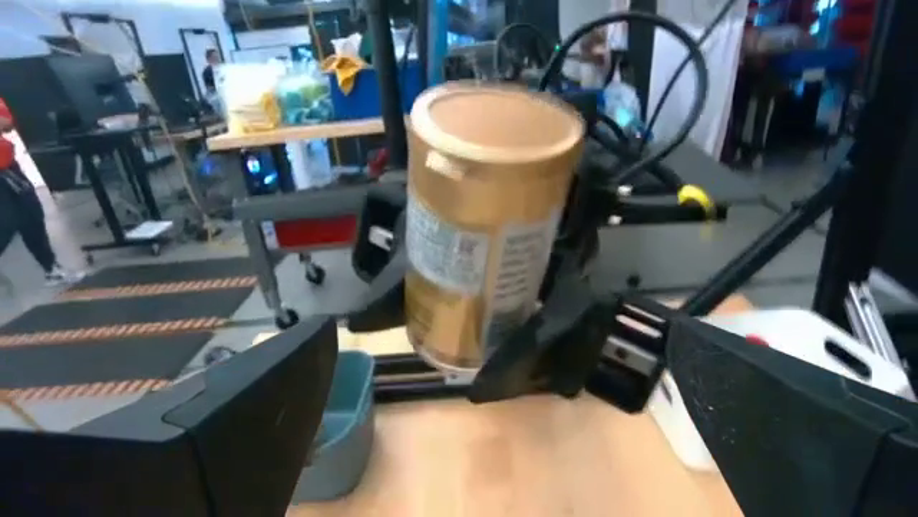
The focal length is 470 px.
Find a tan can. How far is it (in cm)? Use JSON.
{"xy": [495, 135], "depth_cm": 15.0}
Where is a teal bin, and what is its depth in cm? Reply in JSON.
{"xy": [330, 478], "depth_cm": 41.3}
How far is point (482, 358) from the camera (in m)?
0.191
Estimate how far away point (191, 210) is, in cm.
374.6
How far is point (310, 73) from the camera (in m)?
1.914
